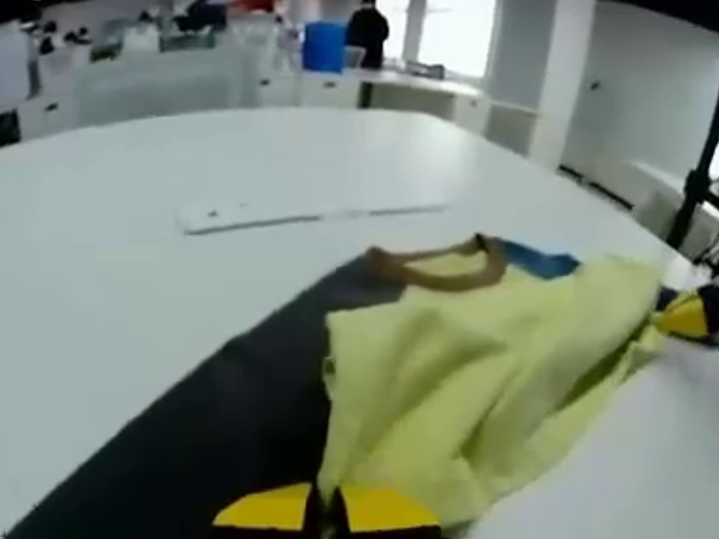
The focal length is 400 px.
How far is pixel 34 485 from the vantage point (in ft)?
0.405

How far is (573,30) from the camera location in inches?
124.69

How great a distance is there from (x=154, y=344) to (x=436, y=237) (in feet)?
0.927

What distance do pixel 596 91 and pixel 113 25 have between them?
5.989 meters

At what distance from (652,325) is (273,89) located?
221.6 cm

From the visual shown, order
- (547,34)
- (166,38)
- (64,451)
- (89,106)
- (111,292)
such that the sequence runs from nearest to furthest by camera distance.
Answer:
(64,451), (111,292), (89,106), (547,34), (166,38)

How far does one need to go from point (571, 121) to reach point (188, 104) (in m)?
4.164

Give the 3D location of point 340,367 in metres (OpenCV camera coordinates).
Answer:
(-0.007, 0.040, 0.161)

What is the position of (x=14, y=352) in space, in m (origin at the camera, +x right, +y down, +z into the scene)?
(-0.233, 0.048, 0.191)

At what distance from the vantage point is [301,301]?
0.275 metres

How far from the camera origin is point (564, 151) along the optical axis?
4.224 metres

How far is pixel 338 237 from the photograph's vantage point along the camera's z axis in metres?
0.372

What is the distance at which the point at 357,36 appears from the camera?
11.770 ft

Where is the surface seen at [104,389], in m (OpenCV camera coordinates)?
(-0.144, 0.065, 0.184)

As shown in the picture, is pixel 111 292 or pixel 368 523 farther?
pixel 111 292

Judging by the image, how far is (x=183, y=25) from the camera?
4.263m

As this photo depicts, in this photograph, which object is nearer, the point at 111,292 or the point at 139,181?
the point at 111,292

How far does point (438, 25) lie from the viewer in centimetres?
468.6

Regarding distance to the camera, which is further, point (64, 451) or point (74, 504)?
point (64, 451)

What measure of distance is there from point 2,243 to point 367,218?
0.404m

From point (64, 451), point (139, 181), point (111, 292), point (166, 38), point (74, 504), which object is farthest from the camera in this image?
point (166, 38)

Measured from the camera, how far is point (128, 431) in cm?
15.7

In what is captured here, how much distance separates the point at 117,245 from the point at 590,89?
4.951m
